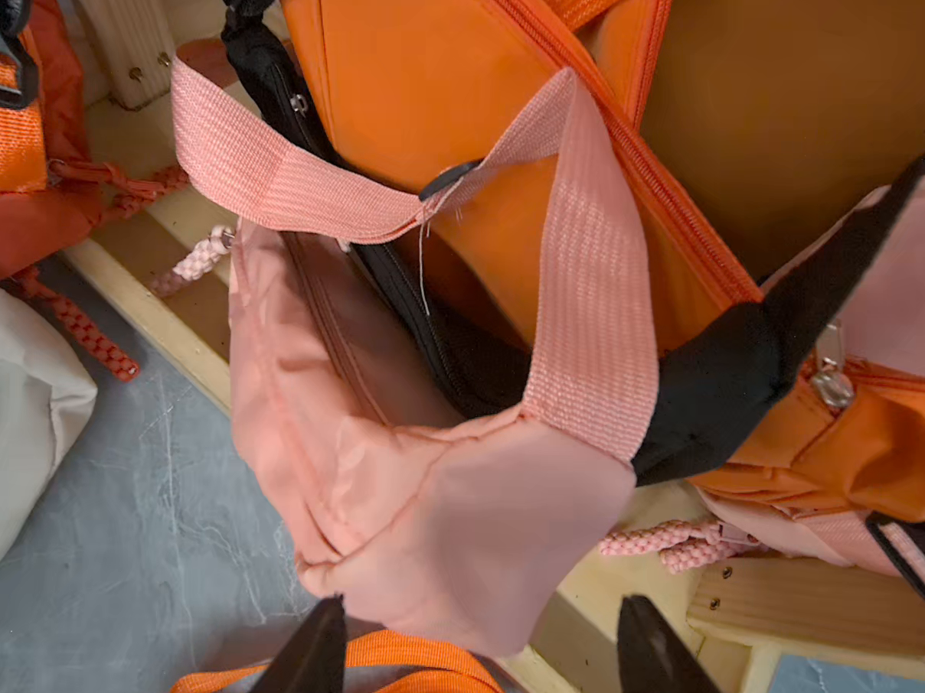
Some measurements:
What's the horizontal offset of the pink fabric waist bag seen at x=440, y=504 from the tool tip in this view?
12 millimetres to the left
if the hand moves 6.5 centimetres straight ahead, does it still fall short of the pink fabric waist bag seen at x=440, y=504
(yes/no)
no
